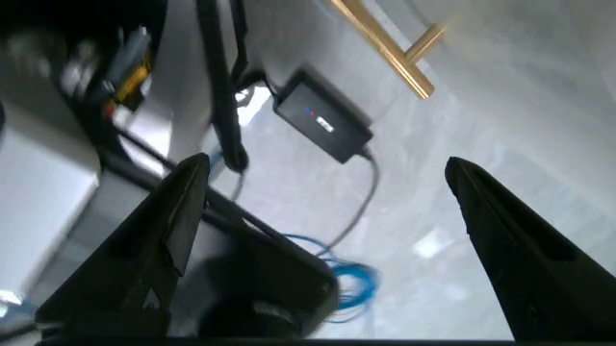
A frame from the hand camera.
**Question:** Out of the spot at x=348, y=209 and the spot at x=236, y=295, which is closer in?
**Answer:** spot at x=236, y=295

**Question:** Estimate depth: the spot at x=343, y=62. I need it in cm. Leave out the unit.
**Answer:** 59.6

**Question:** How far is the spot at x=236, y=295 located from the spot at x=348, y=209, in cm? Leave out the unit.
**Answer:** 60.2

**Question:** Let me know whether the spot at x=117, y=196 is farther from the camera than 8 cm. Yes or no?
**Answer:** Yes

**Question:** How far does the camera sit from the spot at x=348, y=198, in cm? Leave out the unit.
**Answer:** 79.4

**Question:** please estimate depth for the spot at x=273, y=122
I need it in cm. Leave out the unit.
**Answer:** 65.7

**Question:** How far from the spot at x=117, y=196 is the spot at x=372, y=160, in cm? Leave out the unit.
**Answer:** 60.9

